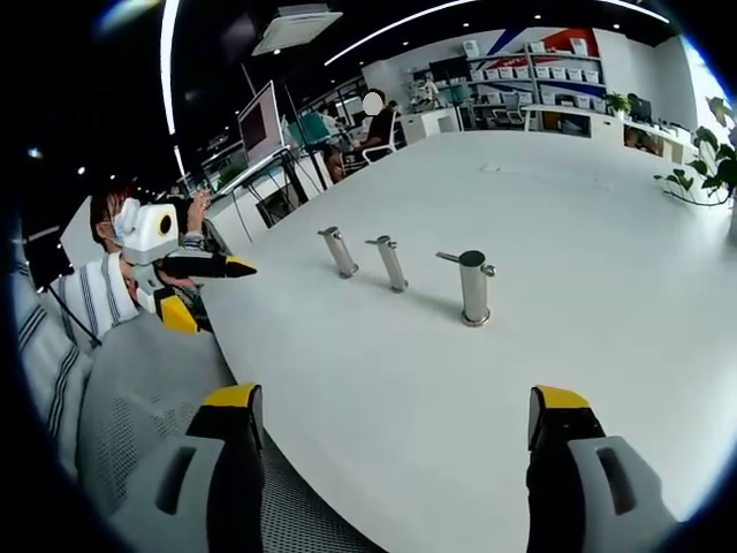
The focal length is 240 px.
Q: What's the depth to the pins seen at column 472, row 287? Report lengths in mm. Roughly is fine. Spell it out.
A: One hundred seventy-three millimetres
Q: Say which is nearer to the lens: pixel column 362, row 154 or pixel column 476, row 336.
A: Pixel column 476, row 336
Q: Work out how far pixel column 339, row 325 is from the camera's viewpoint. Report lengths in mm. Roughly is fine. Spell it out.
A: Two hundred fifty millimetres
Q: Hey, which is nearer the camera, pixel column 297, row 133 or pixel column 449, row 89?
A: Pixel column 297, row 133
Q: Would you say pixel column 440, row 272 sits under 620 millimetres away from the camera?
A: Yes
